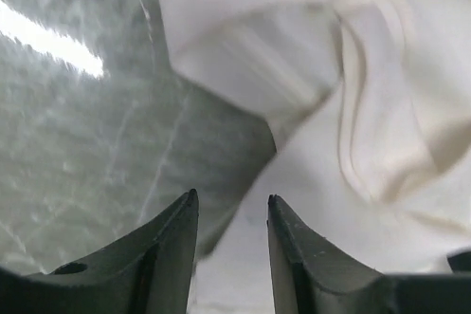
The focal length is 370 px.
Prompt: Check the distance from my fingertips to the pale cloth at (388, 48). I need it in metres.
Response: 0.098

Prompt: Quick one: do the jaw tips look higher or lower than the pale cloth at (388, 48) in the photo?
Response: lower

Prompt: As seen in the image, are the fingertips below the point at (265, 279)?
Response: no

